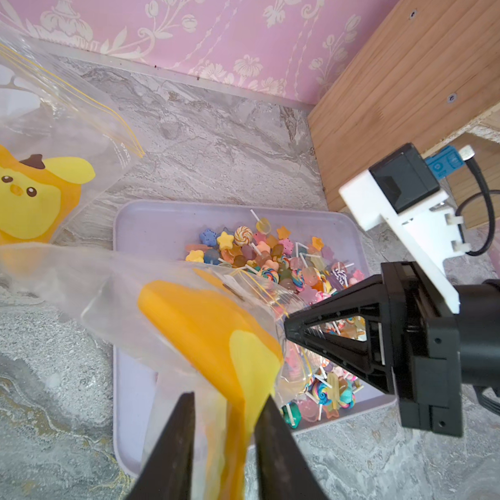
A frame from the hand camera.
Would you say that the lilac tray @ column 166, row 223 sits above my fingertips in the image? yes
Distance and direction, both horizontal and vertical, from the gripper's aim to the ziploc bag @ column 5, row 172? left 171 millimetres; up 37 millimetres
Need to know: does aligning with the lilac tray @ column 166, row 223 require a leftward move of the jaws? yes
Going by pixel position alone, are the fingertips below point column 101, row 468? no
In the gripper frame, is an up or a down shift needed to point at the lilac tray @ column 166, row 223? down
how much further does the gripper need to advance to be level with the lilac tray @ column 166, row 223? 268 millimetres
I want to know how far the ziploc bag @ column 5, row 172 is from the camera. 218 millimetres
